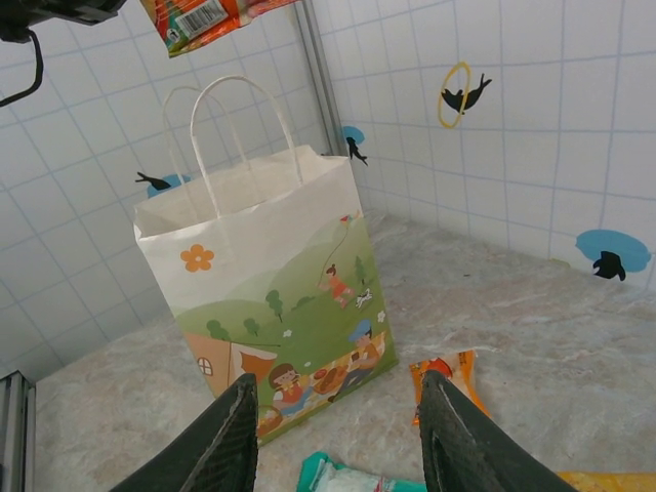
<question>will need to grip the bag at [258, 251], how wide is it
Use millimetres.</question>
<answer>193</answer>
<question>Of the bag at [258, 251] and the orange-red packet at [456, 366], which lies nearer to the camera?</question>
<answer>bag</answer>
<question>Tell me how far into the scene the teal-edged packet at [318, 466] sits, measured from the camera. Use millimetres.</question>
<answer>375</answer>
